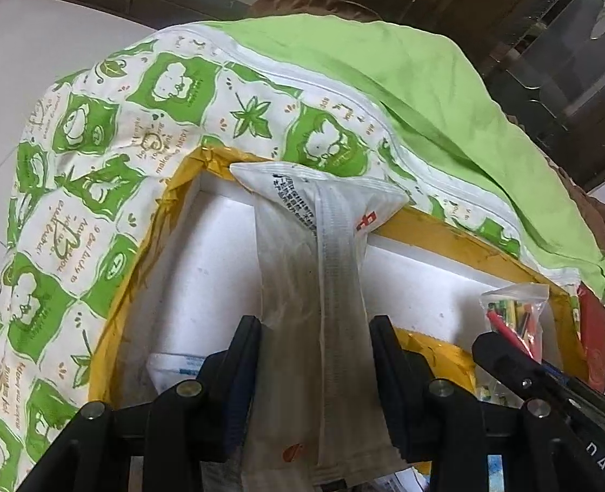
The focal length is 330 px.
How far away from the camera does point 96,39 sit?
2.488 feet

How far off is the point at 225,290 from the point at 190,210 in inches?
1.61

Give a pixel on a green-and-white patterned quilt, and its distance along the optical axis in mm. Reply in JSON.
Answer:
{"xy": [112, 198], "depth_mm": 142}

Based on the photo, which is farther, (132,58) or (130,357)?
(132,58)

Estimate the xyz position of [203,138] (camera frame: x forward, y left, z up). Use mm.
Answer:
(163, 53, 56)

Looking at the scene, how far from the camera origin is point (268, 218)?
129mm

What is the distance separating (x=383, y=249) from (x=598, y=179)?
109.1 cm

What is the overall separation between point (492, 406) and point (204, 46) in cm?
21.0

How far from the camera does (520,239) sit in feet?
0.68

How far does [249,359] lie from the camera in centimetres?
9.8

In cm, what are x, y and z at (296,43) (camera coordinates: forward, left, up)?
(18.4, 0.5, 12.9)

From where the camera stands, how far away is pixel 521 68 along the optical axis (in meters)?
0.64

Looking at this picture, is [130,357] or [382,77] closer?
[130,357]

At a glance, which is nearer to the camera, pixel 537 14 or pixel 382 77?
pixel 382 77

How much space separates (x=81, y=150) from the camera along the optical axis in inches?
6.01

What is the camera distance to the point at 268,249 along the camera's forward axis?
4.94 inches

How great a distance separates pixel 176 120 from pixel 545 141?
104.1 centimetres

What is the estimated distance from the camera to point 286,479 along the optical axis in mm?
85
